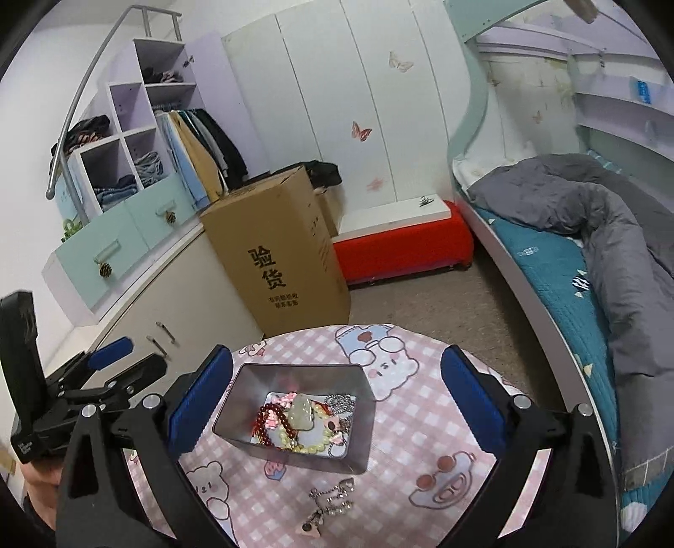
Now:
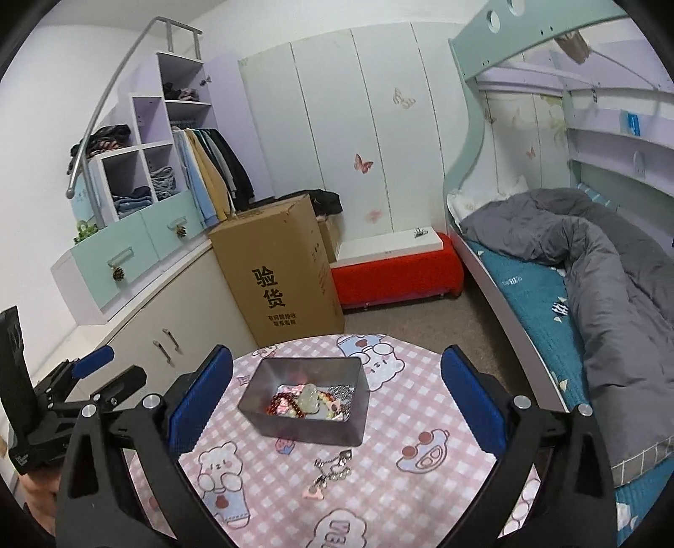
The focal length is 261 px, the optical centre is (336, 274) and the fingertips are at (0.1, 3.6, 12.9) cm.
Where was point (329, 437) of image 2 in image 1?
[326, 462]
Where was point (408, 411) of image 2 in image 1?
[425, 429]
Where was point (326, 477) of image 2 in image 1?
[323, 512]
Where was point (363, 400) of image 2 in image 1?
[367, 415]
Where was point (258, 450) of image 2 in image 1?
[244, 473]
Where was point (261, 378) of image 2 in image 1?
[245, 385]
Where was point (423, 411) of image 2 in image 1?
[443, 428]
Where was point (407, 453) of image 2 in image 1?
[422, 484]
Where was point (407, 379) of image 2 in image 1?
[423, 384]
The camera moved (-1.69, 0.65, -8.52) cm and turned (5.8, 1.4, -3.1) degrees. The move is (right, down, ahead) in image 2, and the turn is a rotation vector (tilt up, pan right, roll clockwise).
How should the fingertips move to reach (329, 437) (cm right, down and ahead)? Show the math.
Same point in image 1: (326, 462)
Lens distortion: too large to triangulate
Estimated depth ≈ 25.4 cm
Right of the camera ≈ -0.7 cm
Down from the camera ≈ 18.5 cm
Offset = (right, down, depth) − fingertips = (-0.7, 18.5, 25.4) − (0.1, 3.6, 12.9) = (-0.8, 14.9, 12.5) cm
Between the fingers? no
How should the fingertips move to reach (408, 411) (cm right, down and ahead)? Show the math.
Same point in image 1: (425, 429)
Lens distortion: too large to triangulate
Estimated depth ≈ 28.5 cm
Right of the camera ≈ 9.1 cm
Down from the camera ≈ 17.2 cm
Offset = (right, down, depth) − fingertips = (9.1, 17.2, 28.5) − (0.1, 3.6, 12.9) = (9.0, 13.6, 15.6) cm
Between the fingers? no
